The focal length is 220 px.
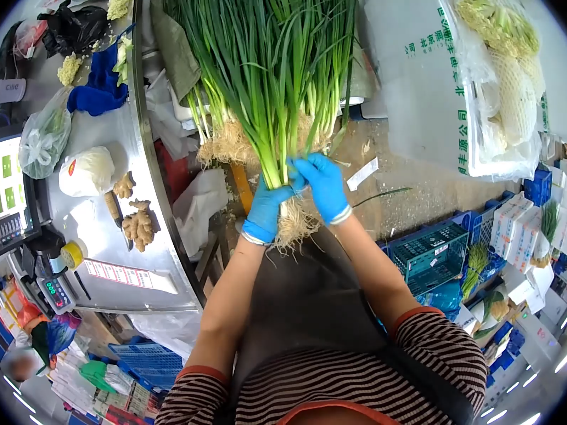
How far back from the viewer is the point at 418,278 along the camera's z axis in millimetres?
1441

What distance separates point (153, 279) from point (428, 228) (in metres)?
1.74

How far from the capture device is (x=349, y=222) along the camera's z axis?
1.273 feet

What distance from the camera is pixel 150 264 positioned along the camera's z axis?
0.55 metres

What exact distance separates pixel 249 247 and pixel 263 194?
101 millimetres

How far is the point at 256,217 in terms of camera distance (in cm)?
39.4

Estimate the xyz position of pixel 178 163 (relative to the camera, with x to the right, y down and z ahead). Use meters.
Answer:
(-0.535, -0.248, 0.999)

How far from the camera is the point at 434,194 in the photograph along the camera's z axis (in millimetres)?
1441

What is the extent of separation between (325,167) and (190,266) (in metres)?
0.47

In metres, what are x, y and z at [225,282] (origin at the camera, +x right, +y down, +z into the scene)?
(-0.104, 0.127, 0.372)

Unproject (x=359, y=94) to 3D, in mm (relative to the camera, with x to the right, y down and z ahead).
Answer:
(232, -359, 568)

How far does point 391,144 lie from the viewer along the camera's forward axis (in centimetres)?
65.1

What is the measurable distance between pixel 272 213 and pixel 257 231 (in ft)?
0.13

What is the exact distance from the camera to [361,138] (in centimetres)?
126.3

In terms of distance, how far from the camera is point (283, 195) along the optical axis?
1.311ft

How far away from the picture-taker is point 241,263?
382 mm
